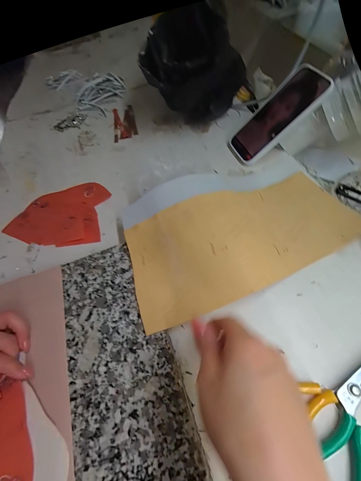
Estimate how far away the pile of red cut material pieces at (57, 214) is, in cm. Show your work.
Edges: (2, 231), (98, 219)
Physical size parallel to the image plane ~ 18.4 cm
Size in pixels = sqrt((98 - 2)**2 + (231 - 219)**2) = 97 px
Focal length ~ 210 px
Depth = focal length * physical size / size in pixels = 210 * 18.4 / 97 = 39.8 cm
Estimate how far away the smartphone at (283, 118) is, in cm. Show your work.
Edges: (321, 72), (239, 160)
Physical size parallel to the image plane ~ 21.7 cm
Size in pixels = sqrt((321 - 239)**2 + (160 - 72)**2) = 120 px
Depth = focal length * physical size / size in pixels = 210 * 21.7 / 120 = 38.0 cm
